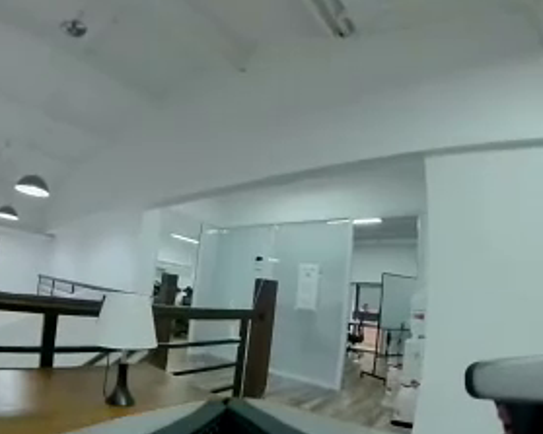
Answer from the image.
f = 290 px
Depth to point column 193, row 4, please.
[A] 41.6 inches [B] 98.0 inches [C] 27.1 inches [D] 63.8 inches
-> B
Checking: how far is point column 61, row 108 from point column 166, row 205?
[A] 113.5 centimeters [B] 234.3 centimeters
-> B
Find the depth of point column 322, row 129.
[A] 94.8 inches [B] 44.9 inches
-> A
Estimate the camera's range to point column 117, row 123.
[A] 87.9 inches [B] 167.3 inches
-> B
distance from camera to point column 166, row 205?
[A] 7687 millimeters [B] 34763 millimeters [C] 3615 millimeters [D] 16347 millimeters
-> C
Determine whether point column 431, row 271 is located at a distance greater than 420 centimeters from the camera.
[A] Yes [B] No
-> B
